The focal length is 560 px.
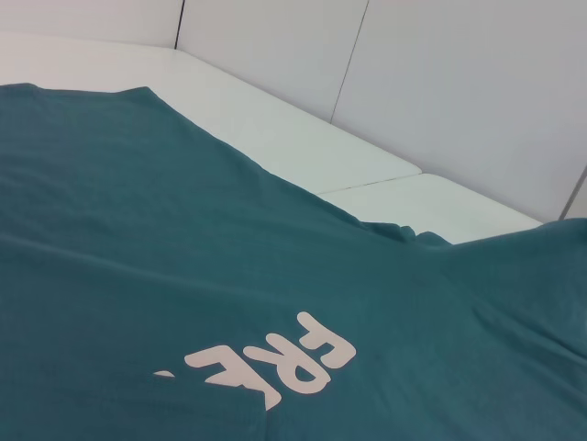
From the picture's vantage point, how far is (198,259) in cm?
41.3

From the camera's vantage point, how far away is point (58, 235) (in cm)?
39.0

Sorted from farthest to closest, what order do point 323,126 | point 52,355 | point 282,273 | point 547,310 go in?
point 323,126 > point 547,310 > point 282,273 > point 52,355

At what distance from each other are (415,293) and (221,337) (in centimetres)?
18.7

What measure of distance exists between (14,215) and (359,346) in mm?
257

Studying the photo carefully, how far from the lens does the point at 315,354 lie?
349mm

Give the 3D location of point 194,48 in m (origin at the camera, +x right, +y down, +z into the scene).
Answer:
(-0.181, -0.344, 1.097)

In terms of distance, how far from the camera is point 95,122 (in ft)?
1.998

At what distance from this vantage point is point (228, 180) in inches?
22.36

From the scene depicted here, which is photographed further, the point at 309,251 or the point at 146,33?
the point at 146,33

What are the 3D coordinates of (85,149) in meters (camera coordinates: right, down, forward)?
(-0.193, -0.072, 0.538)

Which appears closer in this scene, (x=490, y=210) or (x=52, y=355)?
(x=52, y=355)

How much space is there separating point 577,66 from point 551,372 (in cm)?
47.1

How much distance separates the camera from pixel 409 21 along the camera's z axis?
83.5 centimetres

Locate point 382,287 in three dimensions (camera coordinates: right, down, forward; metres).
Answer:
(0.076, 0.051, 0.452)

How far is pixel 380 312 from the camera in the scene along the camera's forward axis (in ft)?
1.365

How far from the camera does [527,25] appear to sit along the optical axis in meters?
0.741

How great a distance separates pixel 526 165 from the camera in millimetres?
770

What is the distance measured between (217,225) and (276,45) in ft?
1.977

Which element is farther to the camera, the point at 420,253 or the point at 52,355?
the point at 420,253

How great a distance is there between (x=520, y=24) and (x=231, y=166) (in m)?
0.444

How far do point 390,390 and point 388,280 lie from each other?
140mm

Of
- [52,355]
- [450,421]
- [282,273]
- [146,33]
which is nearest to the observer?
[52,355]
